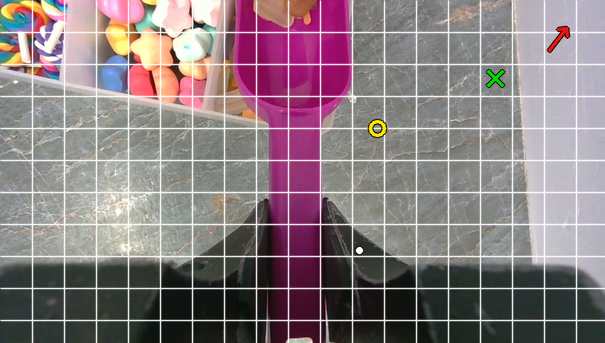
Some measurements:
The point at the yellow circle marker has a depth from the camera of 244 millimeters.
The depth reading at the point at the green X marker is 258 millimeters.
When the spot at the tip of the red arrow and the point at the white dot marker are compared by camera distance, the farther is the spot at the tip of the red arrow.
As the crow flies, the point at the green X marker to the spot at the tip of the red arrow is 76 millimeters.
